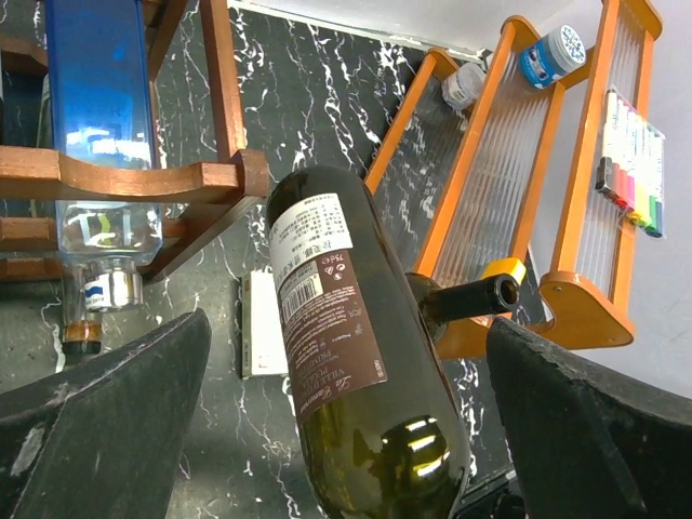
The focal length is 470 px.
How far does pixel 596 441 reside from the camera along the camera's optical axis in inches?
3.20

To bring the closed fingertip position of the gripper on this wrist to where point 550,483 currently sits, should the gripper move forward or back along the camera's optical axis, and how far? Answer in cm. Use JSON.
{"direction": "back", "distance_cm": 5.0}

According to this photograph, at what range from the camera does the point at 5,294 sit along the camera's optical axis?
16.37 inches

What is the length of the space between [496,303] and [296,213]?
0.546 ft

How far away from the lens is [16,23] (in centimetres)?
47.1

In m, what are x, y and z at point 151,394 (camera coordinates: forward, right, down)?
(0.107, -0.045, 0.031)

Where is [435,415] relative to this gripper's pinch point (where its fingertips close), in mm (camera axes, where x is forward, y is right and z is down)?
(46, 38, 47)

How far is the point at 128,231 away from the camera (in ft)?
0.98

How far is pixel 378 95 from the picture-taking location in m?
0.74

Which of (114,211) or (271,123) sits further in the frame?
(271,123)

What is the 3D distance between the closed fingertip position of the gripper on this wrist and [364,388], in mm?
63

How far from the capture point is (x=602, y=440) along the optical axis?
0.08 meters

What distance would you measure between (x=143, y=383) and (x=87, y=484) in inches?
0.96

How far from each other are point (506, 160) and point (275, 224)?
445mm

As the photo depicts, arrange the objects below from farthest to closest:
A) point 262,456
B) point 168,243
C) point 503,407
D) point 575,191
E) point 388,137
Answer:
point 388,137
point 262,456
point 575,191
point 168,243
point 503,407

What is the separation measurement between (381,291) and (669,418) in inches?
6.60

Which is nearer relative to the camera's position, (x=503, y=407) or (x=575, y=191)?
(x=503, y=407)

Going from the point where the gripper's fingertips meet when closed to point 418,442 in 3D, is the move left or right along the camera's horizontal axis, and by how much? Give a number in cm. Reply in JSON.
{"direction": "right", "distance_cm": 3.0}

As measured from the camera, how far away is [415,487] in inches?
7.23

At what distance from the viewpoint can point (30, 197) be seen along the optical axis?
0.799 ft

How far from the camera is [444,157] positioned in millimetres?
785

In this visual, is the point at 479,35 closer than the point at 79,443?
No

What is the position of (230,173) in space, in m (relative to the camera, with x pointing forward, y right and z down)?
(0.273, -0.067, -0.050)

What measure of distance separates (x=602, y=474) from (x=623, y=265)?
1.423 feet

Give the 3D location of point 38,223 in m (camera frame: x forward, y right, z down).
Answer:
(0.309, -0.203, -0.024)

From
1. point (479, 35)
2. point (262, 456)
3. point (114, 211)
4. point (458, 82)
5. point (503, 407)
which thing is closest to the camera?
point (503, 407)

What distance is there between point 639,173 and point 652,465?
20.01 inches
